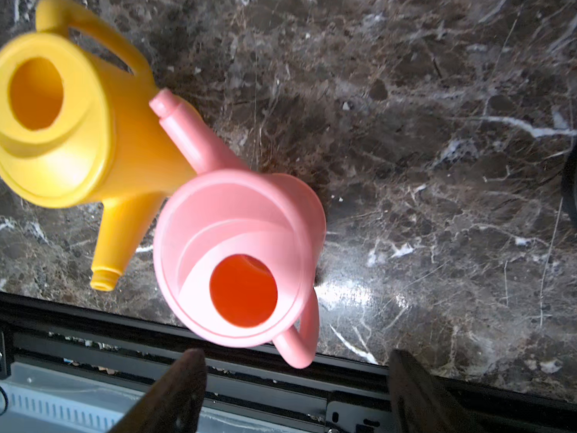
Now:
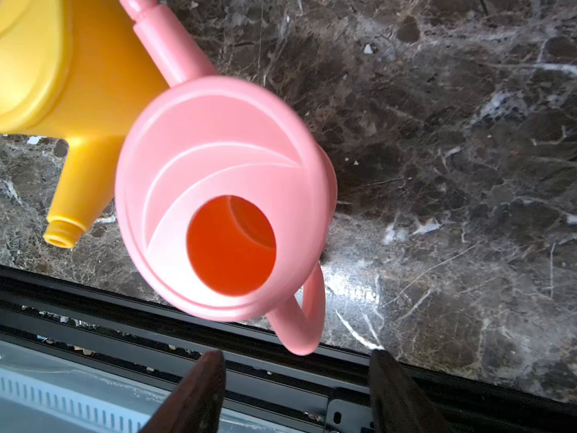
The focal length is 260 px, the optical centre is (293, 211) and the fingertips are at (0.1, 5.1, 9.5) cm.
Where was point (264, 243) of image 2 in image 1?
[267, 281]
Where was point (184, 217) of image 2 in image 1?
[207, 270]
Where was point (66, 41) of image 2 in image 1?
[112, 141]
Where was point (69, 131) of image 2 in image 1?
[107, 197]
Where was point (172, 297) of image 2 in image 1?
[201, 330]
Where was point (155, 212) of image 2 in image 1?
[186, 267]
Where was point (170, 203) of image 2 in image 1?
[197, 260]
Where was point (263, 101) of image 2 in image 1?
[264, 187]
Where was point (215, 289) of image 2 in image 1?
[232, 323]
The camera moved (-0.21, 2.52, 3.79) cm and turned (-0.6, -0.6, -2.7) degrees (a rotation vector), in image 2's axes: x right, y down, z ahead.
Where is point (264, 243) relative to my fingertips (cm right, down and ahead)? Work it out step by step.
Same point in image 1: (267, 281)
Lens distortion: small, but non-square pixels can throw off triangulation
Depth by eye ~ 13.4 cm
Right of the camera = (x - centre x) * depth / focal length = (264 - 293) * 13.4 / 260 = -1.5 cm
Down from the camera = (y - centre y) * depth / focal length = (243 - 211) * 13.4 / 260 = 1.6 cm
Offset = (right, down, depth) - fingertips = (-1.5, 1.6, 13.4) - (0.1, 5.1, 9.5) = (-1.6, -3.5, 3.9) cm
Between the fingers? no
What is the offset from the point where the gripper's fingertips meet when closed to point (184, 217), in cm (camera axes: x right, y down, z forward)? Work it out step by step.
Same point in image 1: (207, 270)
Lens distortion: small, but non-square pixels can throw off triangulation
Depth by eye ~ 10.6 cm
Right of the camera = (x - centre x) * depth / focal length = (184 - 293) * 10.6 / 260 = -4.4 cm
Down from the camera = (y - centre y) * depth / focal length = (217 - 211) * 10.6 / 260 = 0.2 cm
Offset = (right, down, depth) - fingertips = (-4.4, 0.2, 10.6) - (0.1, 5.1, 9.5) = (-4.5, -4.9, 1.1) cm
Between the fingers? no
